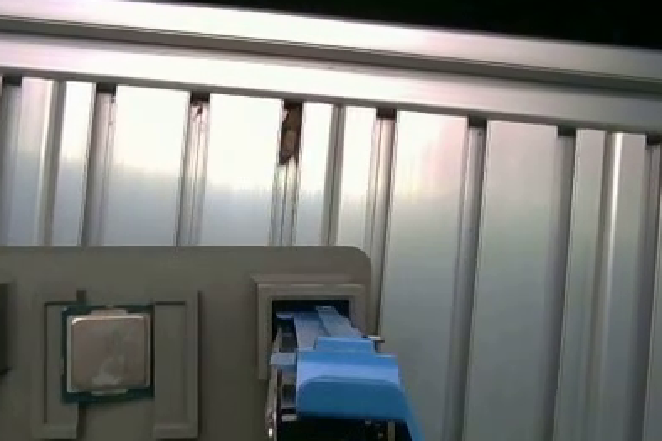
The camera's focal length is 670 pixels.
- For the slowest grab of the small square silver processor chip at pixel (106, 339), should the gripper parked at the right or left edge of the picture be used?
- Right
- The small square silver processor chip at pixel (106, 339) would fall on which page of a book spread, right or left, if the image is printed mirrored?
- Right
